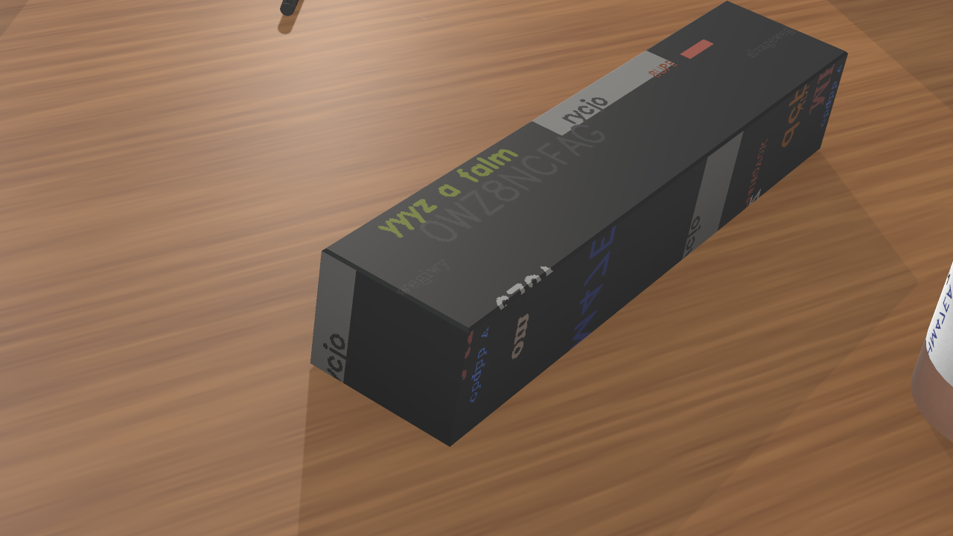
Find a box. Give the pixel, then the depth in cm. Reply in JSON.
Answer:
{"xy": [567, 219], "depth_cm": 44.6}

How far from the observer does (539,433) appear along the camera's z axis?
0.43 meters

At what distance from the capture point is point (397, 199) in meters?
0.51

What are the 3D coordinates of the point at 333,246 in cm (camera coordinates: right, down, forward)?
(-3.5, -0.5, 42.2)

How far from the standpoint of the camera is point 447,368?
1.353ft

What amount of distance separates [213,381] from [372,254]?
53 millimetres

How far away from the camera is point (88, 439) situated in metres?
0.41

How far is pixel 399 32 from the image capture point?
0.59 meters

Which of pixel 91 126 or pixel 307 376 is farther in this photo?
pixel 91 126

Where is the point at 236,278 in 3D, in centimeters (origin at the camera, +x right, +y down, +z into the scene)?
(-6.5, 0.3, 46.9)

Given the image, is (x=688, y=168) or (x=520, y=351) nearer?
(x=520, y=351)

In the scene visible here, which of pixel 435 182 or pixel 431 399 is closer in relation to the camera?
pixel 431 399

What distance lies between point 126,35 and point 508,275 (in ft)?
0.68

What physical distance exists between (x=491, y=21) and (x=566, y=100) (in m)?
0.12

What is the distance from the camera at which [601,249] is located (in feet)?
1.47

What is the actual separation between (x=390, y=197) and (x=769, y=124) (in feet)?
0.38

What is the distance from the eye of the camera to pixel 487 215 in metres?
0.44

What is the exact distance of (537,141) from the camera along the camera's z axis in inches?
18.73
